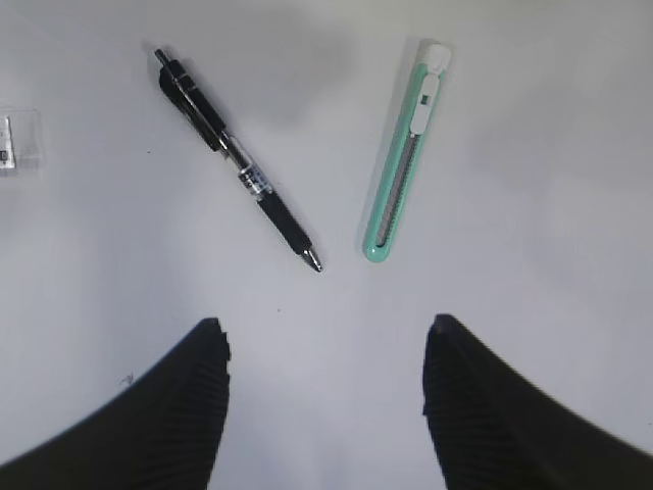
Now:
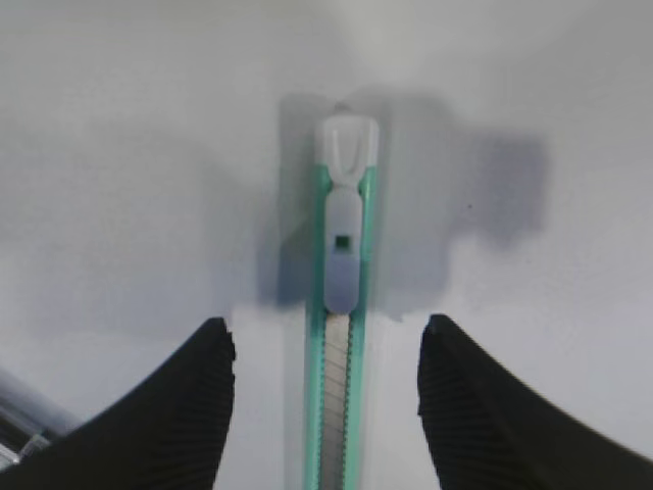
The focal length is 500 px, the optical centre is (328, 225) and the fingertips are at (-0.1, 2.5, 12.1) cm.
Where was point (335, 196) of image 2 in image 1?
[427, 77]
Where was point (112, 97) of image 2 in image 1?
out of view
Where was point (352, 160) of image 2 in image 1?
[440, 61]
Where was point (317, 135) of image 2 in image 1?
[424, 51]
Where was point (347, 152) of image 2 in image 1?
[437, 60]
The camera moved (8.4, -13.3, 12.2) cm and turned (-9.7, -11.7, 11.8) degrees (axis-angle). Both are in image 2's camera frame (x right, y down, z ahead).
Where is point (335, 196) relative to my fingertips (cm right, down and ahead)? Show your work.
Same point in image 1: (427, 77)
Lens distortion: small
Without the rotation = (427, 77) rotated by (9.7, 11.7, -11.8) degrees = (503, -65)
Parallax in y = -65 − 196 = -261 px
Pixels from centre = -65 − 225 = -290 px
Depth = (focal length × move down − pixels from centre × move ahead) / parallax = (500 × (-13.3) − (-290) × 12.2) / (-261) = (-6650 − (-3538)) / (-261) = -3112 / (-261) = 11.9 cm
Right of the camera = (x − centre x) × depth / focal length = (335 − 328) × 11.9 / 500 = 0.2 cm
Down from the camera = (y − centre y) × depth / focal length = (196 − 225) × 11.9 / 500 = -0.7 cm
Offset = (right, down, depth) − fingertips = (0.2, -0.7, 11.9) − (-0.1, 2.5, 12.1) = (0.3, -3.2, -0.2) cm
Is that point where the fingertips would close? no
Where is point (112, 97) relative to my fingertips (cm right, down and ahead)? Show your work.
Same point in image 1: out of view, so can't triangulate
Depth by eye ≈ 12.4 cm
Right of the camera = (x − centre x) × depth / focal length = (112 − 328) × 12.4 / 500 = -5.4 cm
Down from the camera = (y − centre y) × depth / focal length = (97 − 225) × 12.4 / 500 = -3.2 cm
Offset = (right, down, depth) − fingertips = (-5.4, -3.2, 12.4) − (-0.1, 2.5, 12.1) = (-5.3, -5.7, 0.3) cm
Is that point where the fingertips would close? no
